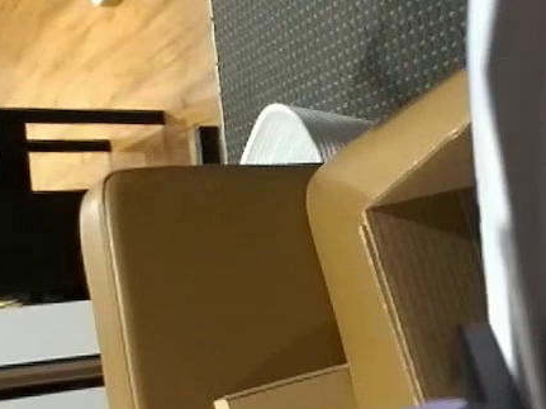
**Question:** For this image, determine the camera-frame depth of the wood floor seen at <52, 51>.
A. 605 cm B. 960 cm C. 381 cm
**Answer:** C.

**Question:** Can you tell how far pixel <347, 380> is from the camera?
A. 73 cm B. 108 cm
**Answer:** B.

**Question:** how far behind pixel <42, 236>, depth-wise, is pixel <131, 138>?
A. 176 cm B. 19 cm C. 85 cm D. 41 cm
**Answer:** C.

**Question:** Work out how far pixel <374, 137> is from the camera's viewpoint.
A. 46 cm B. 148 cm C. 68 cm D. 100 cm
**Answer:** D.

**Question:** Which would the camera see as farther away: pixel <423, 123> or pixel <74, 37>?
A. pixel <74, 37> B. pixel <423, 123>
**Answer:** A.

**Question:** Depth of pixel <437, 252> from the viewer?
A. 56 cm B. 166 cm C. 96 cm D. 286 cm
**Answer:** A.

